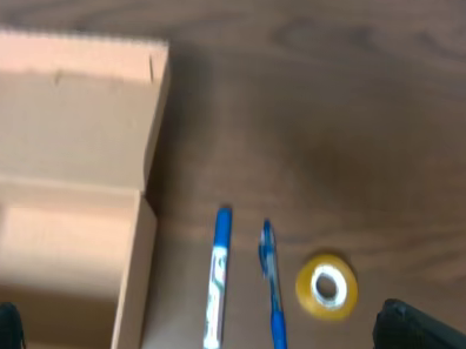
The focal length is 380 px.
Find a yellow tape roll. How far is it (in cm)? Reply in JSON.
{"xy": [325, 266], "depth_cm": 36.1}
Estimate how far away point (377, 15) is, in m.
0.453
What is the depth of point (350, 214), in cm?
38.9
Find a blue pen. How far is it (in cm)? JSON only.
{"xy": [267, 256], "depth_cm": 37.7}
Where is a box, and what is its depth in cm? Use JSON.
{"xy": [25, 131], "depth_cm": 33.8}
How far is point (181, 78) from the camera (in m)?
0.441
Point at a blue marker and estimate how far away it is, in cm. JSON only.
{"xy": [218, 268], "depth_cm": 36.6}
